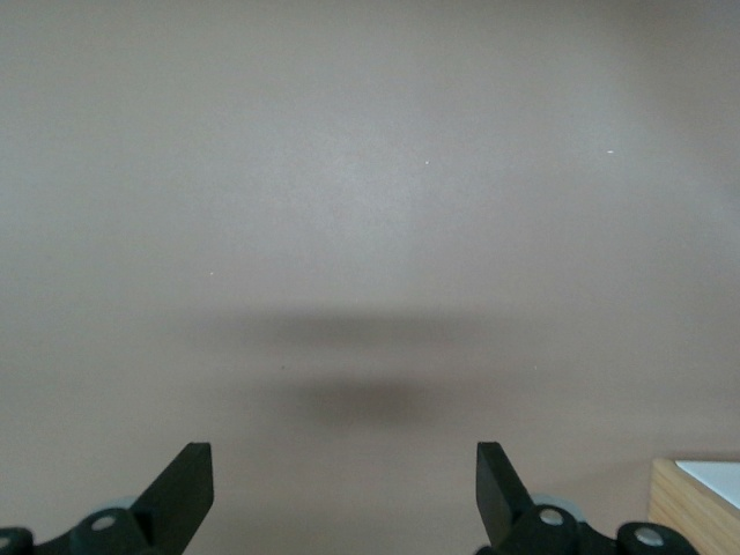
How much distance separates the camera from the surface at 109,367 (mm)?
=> 415 millimetres
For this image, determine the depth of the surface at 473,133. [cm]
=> 39.9 centimetres
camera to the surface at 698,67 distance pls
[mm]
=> 398 millimetres
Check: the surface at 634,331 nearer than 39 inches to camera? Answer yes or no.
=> Yes
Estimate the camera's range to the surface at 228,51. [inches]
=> 15.2 inches
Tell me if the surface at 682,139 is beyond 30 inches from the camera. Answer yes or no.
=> No
